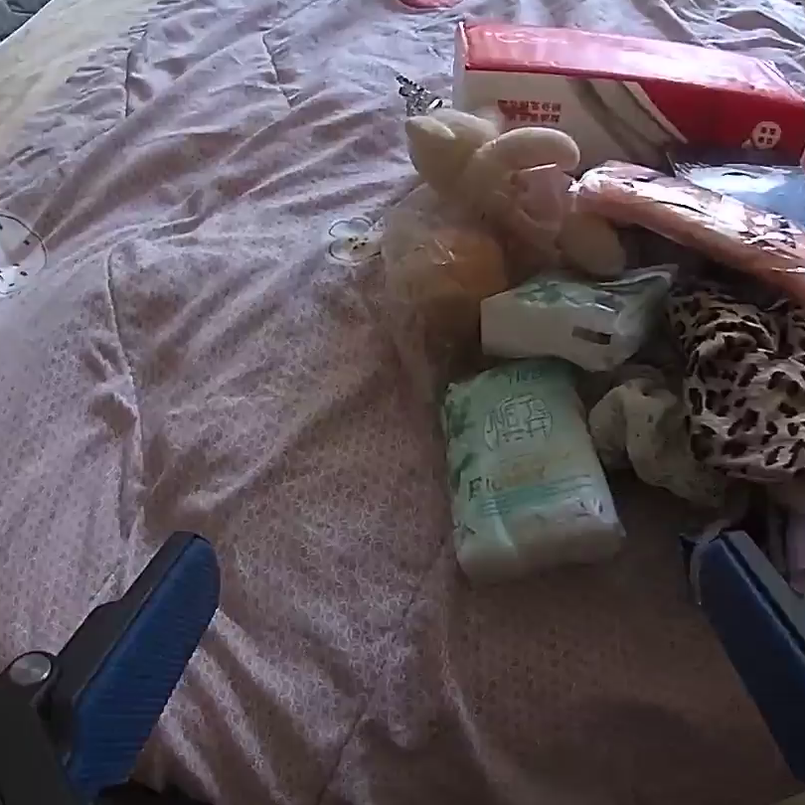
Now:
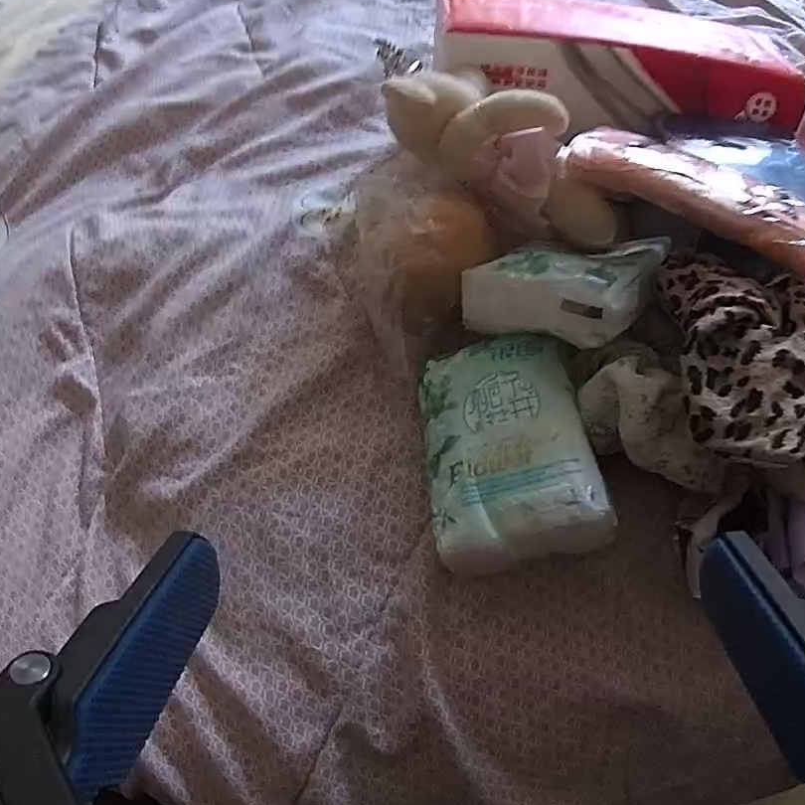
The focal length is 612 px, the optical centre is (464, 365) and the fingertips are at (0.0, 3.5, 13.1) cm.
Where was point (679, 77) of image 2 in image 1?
[686, 108]
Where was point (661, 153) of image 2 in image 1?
[667, 186]
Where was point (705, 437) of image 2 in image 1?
[704, 455]
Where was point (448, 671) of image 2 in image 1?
[466, 672]
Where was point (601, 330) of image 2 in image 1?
[610, 355]
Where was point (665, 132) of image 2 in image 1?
[673, 163]
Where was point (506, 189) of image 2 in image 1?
[522, 221]
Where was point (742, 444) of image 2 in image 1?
[739, 461]
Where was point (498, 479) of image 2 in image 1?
[514, 493]
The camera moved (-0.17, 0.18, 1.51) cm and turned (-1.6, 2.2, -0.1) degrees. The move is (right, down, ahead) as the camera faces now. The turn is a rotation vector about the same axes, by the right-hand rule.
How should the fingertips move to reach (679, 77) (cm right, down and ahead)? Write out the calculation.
Same point in image 1: (686, 108)
Lens distortion: too large to triangulate
Depth by eye ≈ 23.6 cm
Right of the camera ≈ 9.5 cm
Down from the camera ≈ -12.8 cm
Offset = (right, down, depth) - fingertips = (9.5, -12.8, 23.6) - (0.0, 3.5, 13.1) = (9.5, -16.3, 10.5) cm
If I closed now, would that point be between the fingertips? no
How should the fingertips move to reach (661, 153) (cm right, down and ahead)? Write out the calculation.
Same point in image 1: (667, 186)
Lens distortion: too large to triangulate
Depth by eye ≈ 19.2 cm
Right of the camera ≈ 6.7 cm
Down from the camera ≈ -7.3 cm
Offset = (right, down, depth) - fingertips = (6.7, -7.3, 19.2) - (0.0, 3.5, 13.1) = (6.7, -10.8, 6.1) cm
If I closed now, would that point be between the fingertips? no
